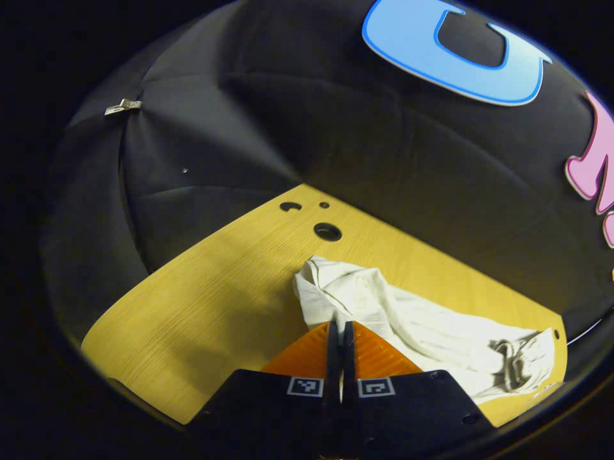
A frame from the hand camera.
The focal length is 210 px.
lens-to-point at (461, 142) distance ... 0.217 m
camera-to-point at (236, 151) distance ... 0.444 m
the point at (327, 336) depth (from camera) ... 0.110 m
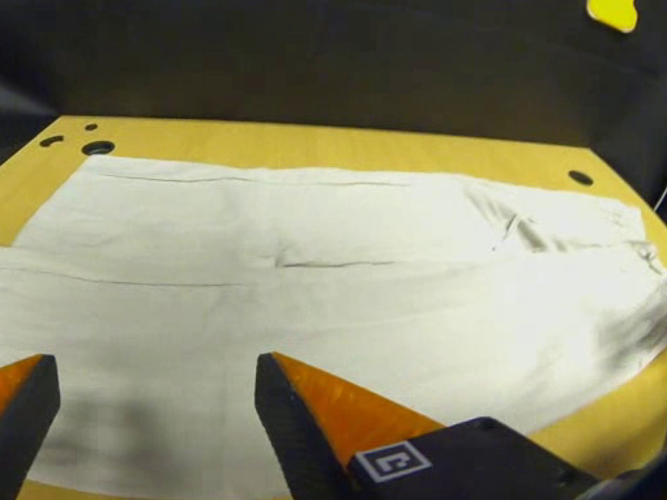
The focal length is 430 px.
lens-to-point at (304, 129) distance ... 0.681 m
camera-to-point at (460, 401) distance ... 0.313 m
the point at (15, 336) depth (from camera) ... 0.274 m
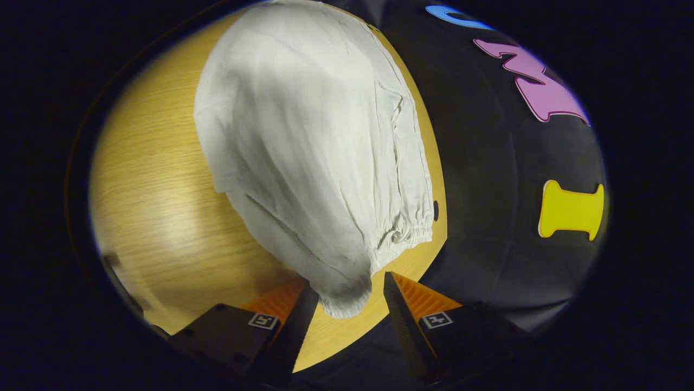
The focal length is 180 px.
lens-to-point at (220, 128) distance ... 0.089 m
camera-to-point at (271, 201) distance ... 0.116 m
the point at (468, 127) depth (from camera) ... 0.363 m
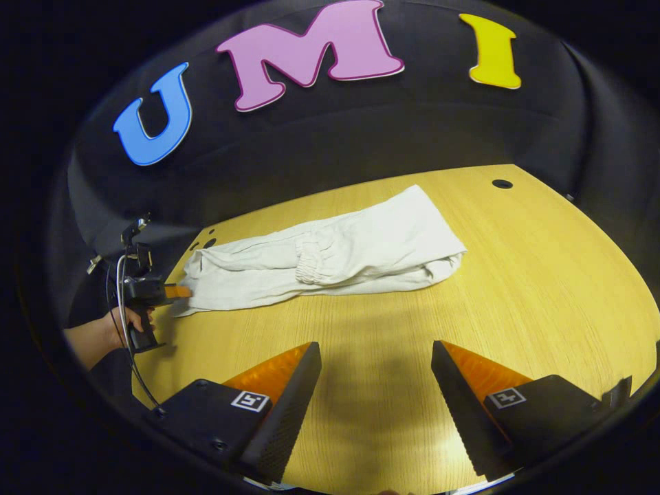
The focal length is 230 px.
lens-to-point at (350, 196) distance ... 0.564 m
camera-to-point at (417, 142) distance ... 0.457 m
the point at (453, 342) depth (from camera) ... 0.217 m
